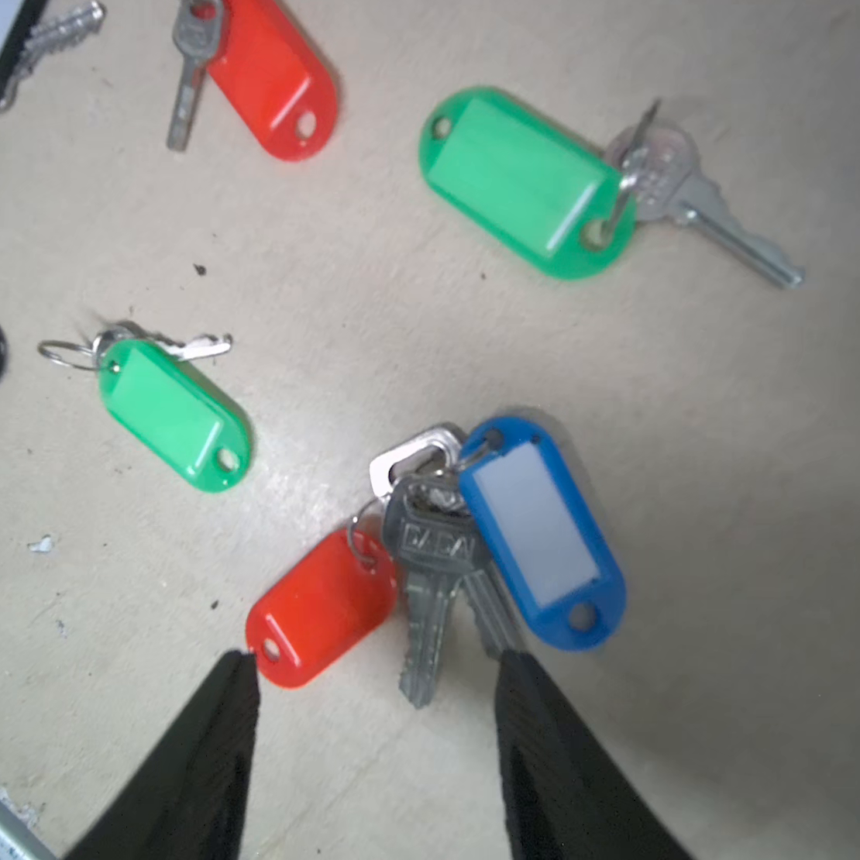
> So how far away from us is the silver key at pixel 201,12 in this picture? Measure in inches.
Around 5.1in.
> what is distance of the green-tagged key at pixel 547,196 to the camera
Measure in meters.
About 0.106m.
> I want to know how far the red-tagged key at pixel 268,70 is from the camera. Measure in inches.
It's about 4.9in away.
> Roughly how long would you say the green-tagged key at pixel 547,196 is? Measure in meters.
About 0.048m.
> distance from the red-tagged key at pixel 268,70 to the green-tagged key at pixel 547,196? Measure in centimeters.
Roughly 7.1cm.
